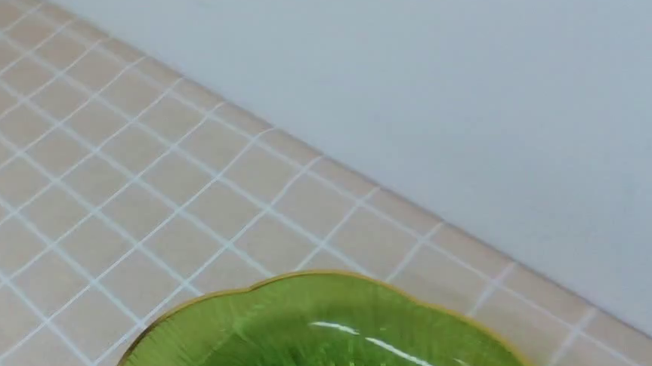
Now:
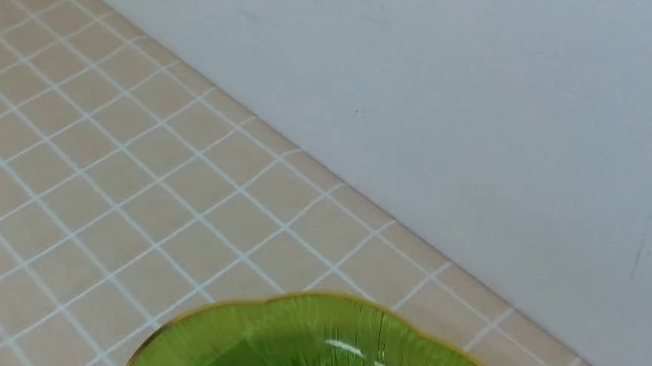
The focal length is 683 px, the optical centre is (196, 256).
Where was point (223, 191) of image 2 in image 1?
[201, 180]
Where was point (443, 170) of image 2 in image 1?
[422, 127]
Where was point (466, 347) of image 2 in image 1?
[471, 312]
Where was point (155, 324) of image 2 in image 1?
[142, 327]
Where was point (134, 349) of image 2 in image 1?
[120, 355]
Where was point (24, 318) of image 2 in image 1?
[9, 335]
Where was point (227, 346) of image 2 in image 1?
[218, 340]
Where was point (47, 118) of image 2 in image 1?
[20, 131]
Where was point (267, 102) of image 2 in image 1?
[241, 84]
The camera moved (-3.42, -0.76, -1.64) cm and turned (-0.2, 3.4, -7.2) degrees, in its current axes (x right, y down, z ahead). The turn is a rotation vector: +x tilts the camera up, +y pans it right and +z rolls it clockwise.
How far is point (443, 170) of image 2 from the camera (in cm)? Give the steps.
Match in image 1: (422, 127)
Lens distortion: small
Without the rotation = (422, 127) rotated by (0.2, -3.4, 7.2) degrees = (392, 153)
Disparity in x = 392 − 443 = -51 px
Pixels from centre = 392 − 196 = 196 px
Depth = (focal length × move right − pixels from centre × move ahead) / disparity = (683 × (-3.42) − 196 × (-1.64)) / (-51) = (-2335.86 − (-321.44)) / (-51) = -2014.42 / (-51) = 39.5 cm
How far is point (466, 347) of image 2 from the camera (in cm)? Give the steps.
Match in image 1: (471, 312)
Lens distortion: small
Without the rotation = (471, 312) rotated by (0.2, -3.4, 7.2) degrees = (416, 339)
Disparity in x = 416 − 466 = -50 px
Pixels from centre = 416 − 196 = 220 px
Depth = (focal length × move right − pixels from centre × move ahead) / disparity = (683 × (-3.42) − 220 × (-1.64)) / (-50) = (-2335.86 − (-360.8)) / (-50) = -1975.06 / (-50) = 39.5 cm
